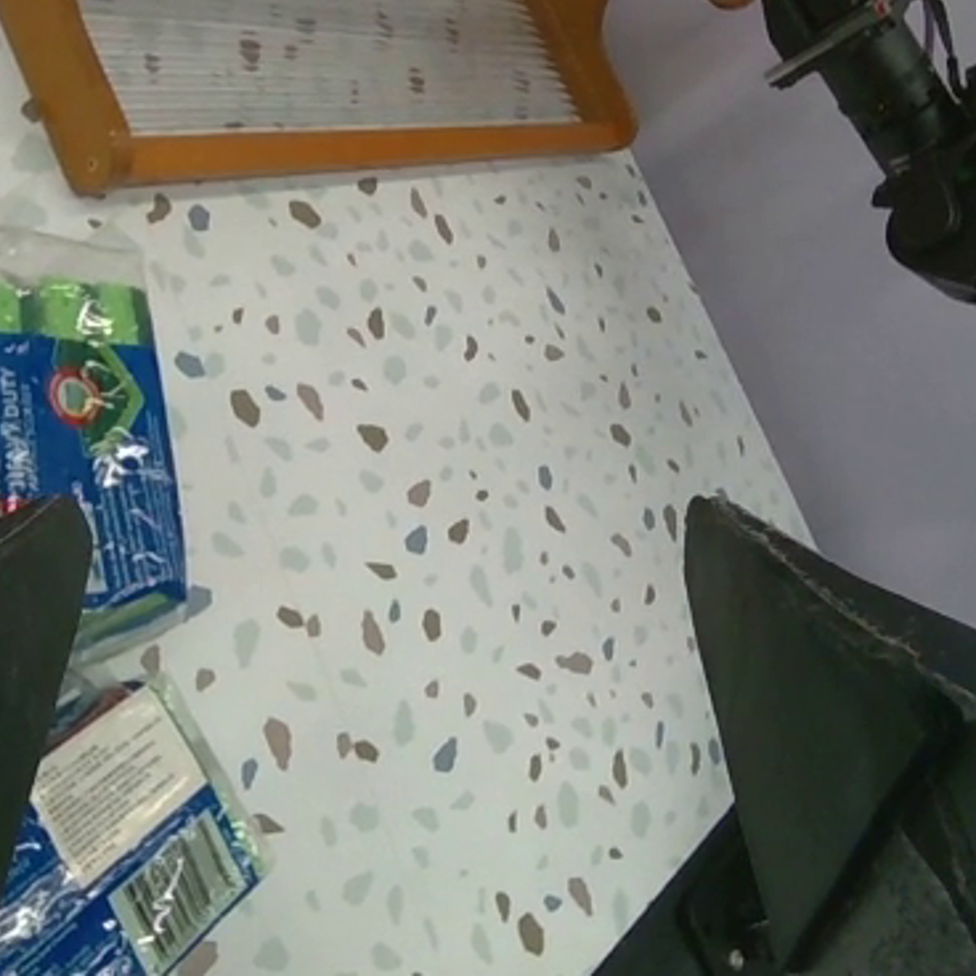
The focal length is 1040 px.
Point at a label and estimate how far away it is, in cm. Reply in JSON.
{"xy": [123, 775], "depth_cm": 30.4}
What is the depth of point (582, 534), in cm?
61.5
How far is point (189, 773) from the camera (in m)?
0.317
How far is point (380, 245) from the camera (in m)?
0.592
